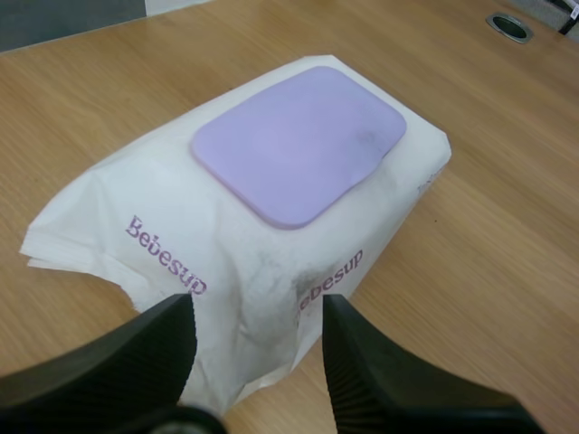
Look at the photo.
Input: How far back from the lens is the surface at x=504, y=38? (in centimeters)
Output: roughly 49.5 cm
Input: What's the z-distance of the surface at x=25, y=286 from the camera? (in centimeters)
Output: roughly 18.9 cm
Input: What's the difference between how far the surface at x=57, y=245 is and how far the surface at x=471, y=415 is from the camera? (in centimeters)
Output: roughly 10.7 cm
Input: How far back from the lens is the surface at x=460, y=90? (in centimeters)
Output: roughly 38.9 cm
Input: I'd like to know the distance between the surface at x=522, y=186 and the surface at x=239, y=48. (in centimeters)
Output: roughly 30.1 cm
Input: Estimate how far the surface at x=460, y=90 lies from the surface at x=504, y=38 in the physical scene. (in centimeters)
Output: roughly 19.2 cm
